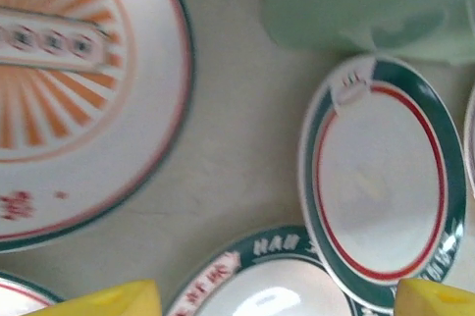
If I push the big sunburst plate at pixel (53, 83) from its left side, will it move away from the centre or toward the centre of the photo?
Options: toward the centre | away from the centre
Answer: toward the centre
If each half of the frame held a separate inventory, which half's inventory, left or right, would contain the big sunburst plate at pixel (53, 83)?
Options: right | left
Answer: left
